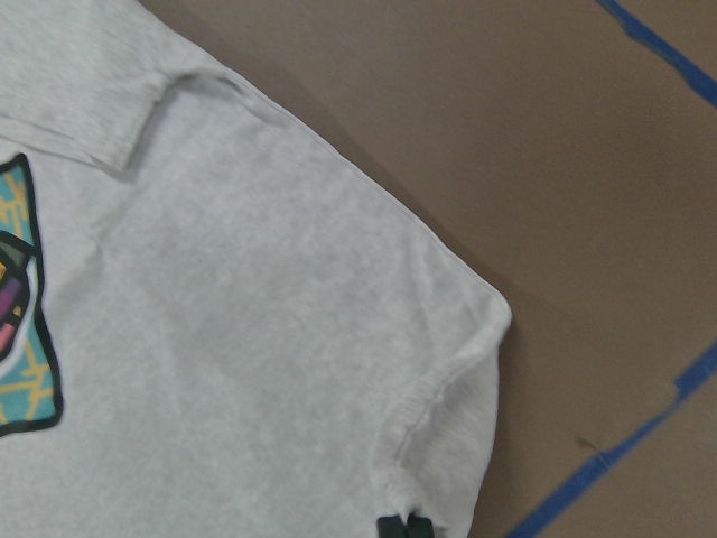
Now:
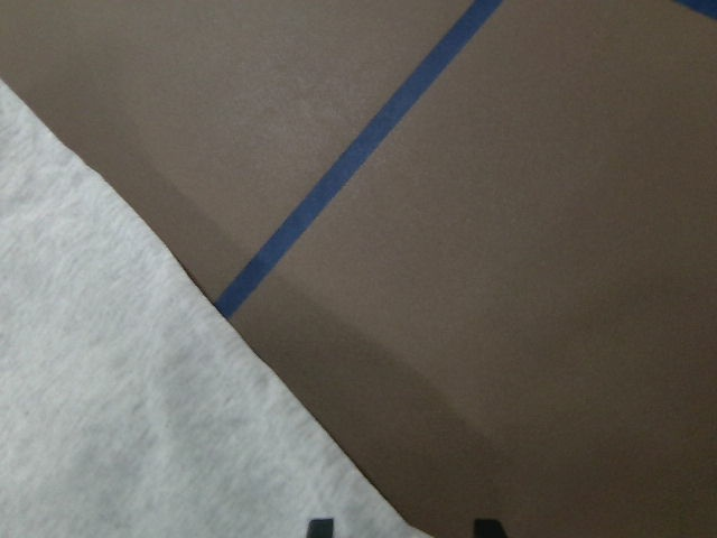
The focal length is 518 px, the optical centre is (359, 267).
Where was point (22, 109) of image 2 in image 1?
out of view
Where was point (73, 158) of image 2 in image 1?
out of view
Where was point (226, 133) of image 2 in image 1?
out of view
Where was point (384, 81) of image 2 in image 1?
out of view
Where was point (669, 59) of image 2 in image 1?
out of view
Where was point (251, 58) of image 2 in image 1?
out of view
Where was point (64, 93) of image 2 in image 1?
out of view
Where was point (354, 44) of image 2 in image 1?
out of view
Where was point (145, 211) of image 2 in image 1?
out of view
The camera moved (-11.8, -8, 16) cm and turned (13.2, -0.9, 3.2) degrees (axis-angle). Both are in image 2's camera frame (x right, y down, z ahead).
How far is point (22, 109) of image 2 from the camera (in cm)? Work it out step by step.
In image 1: out of view, so can't triangulate
Depth by eye ≈ 24.3 cm
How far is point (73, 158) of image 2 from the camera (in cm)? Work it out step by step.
In image 1: out of view, so can't triangulate
Depth by eye ≈ 23.3 cm
